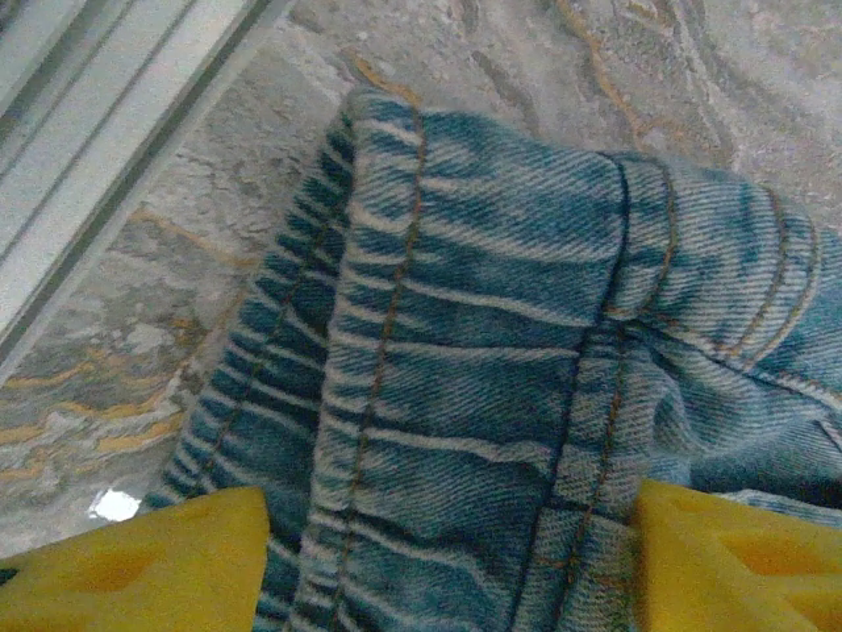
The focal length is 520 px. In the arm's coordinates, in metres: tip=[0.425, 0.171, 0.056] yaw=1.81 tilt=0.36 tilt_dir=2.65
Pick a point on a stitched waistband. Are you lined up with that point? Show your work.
Stitched waistband: at (395, 263)
Spot straight below the gripper: (434, 511)
Offset right in the image ~ -0.007 m
Offset up in the image ~ 0.044 m
Image right, in the arm's axes = (cos(yaw), sin(yaw)) = (cos(1.81), sin(1.81)) = (-0.237, 0.972)
Image up, in the arm's axes = (-sin(yaw), cos(yaw)) = (-0.972, -0.237)
Move = offset right * image right + offset up * image up = -0.007 * (-0.237, 0.972) + 0.044 * (-0.972, -0.237) = (-0.041, -0.017) m
Goal = tip + move = (0.425, 0.171) + (-0.041, -0.017) = (0.384, 0.154) m
Distance to move = sqrt((-0.041)**2 + (-0.017)**2) = 0.044 m
Lined up (within 0.02 m)? 0.044 >= 0.02, so no
